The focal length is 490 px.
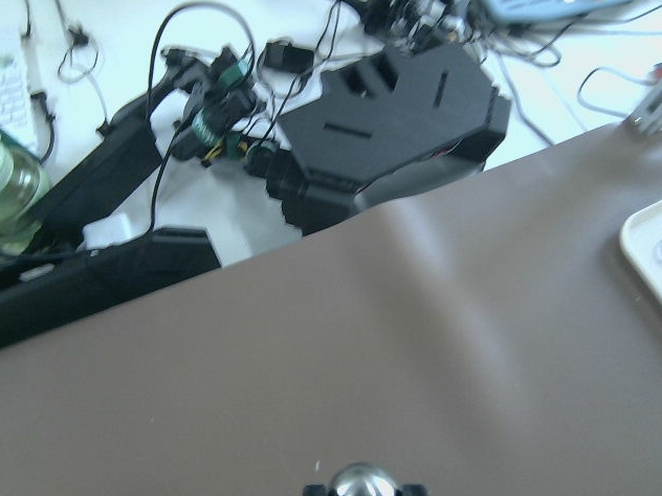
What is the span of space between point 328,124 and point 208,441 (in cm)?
30.6

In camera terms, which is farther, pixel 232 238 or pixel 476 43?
pixel 476 43

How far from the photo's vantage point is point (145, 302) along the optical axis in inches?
16.88

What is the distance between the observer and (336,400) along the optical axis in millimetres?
401

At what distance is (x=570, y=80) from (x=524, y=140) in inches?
4.97

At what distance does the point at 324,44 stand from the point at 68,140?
353 mm

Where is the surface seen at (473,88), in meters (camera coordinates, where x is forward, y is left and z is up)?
(0.494, -0.145, 0.162)

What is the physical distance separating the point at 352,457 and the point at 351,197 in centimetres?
22.7

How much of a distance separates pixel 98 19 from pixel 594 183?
2.160 feet

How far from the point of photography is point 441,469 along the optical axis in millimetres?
383

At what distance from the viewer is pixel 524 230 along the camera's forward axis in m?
0.46

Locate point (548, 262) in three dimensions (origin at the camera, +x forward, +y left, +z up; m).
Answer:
(0.448, -0.200, -0.013)

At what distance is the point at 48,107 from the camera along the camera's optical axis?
61.6cm

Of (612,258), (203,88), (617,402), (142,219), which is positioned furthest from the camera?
(142,219)

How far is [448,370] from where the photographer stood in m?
0.41

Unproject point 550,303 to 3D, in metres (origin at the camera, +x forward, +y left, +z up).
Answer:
(0.434, -0.195, -0.050)

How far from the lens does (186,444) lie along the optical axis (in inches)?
15.24

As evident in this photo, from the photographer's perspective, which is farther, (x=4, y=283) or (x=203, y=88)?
(x=203, y=88)

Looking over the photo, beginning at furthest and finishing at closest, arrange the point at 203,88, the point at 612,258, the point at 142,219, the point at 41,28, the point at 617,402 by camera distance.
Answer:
the point at 41,28 > the point at 142,219 > the point at 203,88 > the point at 612,258 > the point at 617,402

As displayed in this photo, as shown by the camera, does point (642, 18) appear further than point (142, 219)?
Yes

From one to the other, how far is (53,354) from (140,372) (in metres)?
0.08

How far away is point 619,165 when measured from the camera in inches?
19.14

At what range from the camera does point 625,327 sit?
0.43 metres
